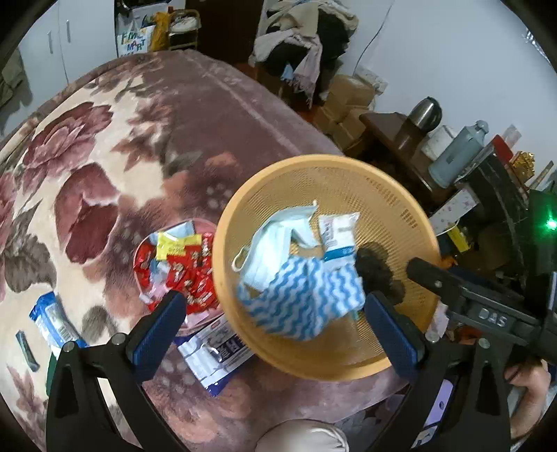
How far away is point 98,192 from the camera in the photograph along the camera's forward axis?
299 mm

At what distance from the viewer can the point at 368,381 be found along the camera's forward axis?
24.8 centimetres

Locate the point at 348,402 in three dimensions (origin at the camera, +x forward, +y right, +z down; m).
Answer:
(0.236, 0.106, 0.255)

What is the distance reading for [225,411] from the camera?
0.677 ft

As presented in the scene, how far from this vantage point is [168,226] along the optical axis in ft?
0.879

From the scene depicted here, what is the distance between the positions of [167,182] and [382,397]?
1.685 feet

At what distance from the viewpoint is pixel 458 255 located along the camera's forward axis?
28.41 inches

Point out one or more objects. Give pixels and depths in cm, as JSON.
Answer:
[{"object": "floral blanket", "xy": [104, 166], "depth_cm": 32.5}, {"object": "white packet", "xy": [335, 233], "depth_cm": 29.3}]

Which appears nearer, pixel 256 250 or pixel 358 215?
pixel 256 250

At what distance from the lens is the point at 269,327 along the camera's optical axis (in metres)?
0.197

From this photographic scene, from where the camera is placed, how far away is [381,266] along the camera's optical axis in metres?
0.256

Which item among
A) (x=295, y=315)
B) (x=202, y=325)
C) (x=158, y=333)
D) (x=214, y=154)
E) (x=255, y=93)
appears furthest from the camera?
(x=255, y=93)

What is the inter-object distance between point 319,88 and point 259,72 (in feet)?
1.629

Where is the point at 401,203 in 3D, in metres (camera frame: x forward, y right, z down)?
(0.263, 0.173, -0.041)

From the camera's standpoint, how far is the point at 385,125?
2.702ft

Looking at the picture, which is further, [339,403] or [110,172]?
[110,172]

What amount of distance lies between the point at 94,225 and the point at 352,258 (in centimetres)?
41.5

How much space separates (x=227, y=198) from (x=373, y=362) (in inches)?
11.89
